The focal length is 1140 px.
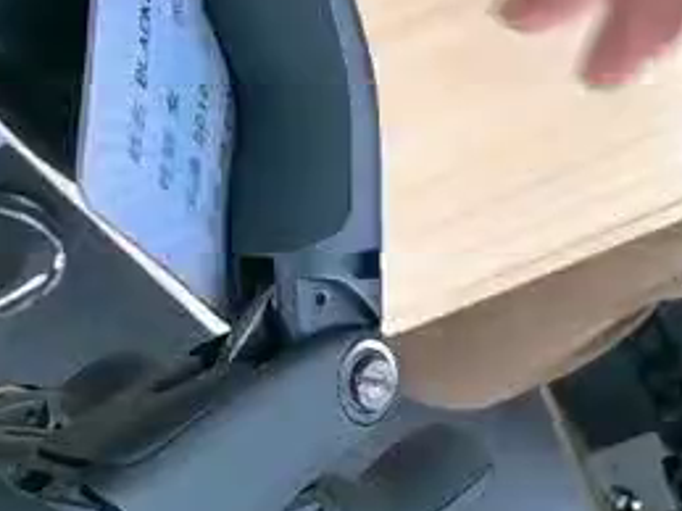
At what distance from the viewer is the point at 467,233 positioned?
541 mm

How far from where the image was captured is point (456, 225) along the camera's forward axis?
534 millimetres

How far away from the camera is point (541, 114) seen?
48.0 centimetres

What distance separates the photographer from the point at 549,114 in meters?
0.482

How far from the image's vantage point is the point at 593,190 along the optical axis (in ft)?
1.763

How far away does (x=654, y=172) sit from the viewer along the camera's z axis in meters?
0.539

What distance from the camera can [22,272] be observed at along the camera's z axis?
165.1 cm

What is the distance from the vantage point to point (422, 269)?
21.93 inches
